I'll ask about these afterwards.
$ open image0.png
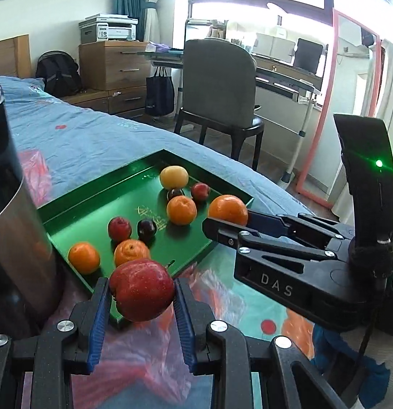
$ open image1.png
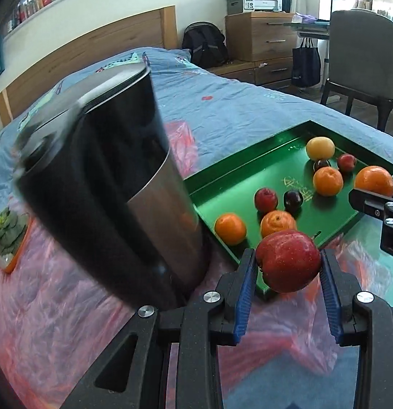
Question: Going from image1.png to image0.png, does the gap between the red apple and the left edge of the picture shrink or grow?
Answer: Shrink

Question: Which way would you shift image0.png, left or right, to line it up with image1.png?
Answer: Right

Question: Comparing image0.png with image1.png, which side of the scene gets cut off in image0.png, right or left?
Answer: Left

